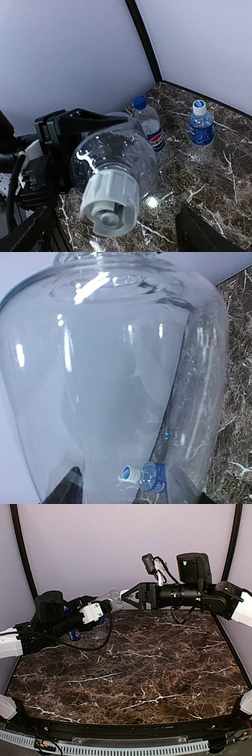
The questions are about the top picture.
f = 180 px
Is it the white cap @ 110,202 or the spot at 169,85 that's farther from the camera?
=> the spot at 169,85
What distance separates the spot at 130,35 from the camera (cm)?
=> approx. 72.8 cm
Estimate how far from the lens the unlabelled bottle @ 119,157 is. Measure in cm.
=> approx. 12.1 cm
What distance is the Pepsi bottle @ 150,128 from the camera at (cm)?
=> approx. 45.4 cm
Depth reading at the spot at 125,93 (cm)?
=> approx. 83.7 cm
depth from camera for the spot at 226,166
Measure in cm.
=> approx. 45.9 cm
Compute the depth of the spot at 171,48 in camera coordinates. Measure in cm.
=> approx. 68.7 cm
